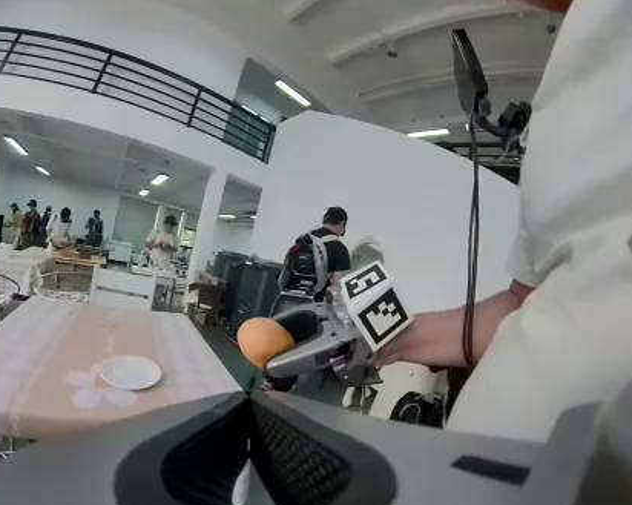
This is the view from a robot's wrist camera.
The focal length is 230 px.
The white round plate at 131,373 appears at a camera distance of 0.39 metres.
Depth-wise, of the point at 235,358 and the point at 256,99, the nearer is the point at 235,358.
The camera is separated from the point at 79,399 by 0.24 metres.
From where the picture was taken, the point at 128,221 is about 4.75 metres away.
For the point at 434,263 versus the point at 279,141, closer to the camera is the point at 434,263.
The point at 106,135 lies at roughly 2.43 metres from the camera.
